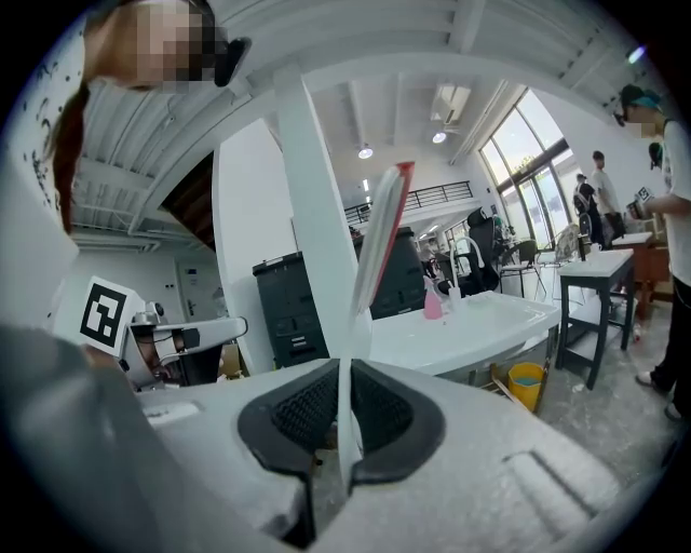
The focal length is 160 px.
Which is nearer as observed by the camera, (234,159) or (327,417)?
(327,417)

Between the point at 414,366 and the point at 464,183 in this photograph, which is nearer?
the point at 414,366

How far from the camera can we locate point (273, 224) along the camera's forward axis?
1.805 metres

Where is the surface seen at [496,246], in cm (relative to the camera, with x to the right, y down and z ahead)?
(142.8, -27.9, 122.4)

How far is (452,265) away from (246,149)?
2.318 metres

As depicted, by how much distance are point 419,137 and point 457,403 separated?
7.514 m

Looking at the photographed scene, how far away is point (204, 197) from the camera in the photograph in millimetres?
1616

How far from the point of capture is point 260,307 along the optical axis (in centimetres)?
129.2

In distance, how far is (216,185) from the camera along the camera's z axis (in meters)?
1.068

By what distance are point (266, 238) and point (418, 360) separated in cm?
171.4

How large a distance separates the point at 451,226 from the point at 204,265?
8704 millimetres

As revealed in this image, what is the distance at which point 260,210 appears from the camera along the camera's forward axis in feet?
5.197

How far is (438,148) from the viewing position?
514.4 cm

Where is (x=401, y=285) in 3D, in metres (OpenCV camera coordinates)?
(0.380, 0.069, 1.108)

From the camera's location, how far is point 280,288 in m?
1.097

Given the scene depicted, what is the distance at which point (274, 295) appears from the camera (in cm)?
110.3

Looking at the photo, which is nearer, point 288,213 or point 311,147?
point 311,147

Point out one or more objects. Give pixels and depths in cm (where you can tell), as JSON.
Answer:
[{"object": "squeegee", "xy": [380, 238]}, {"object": "pink bottle", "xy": [433, 302], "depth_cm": 71.7}, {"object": "yellow bucket", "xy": [525, 380]}, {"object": "sink", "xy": [475, 320], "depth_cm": 54.3}]
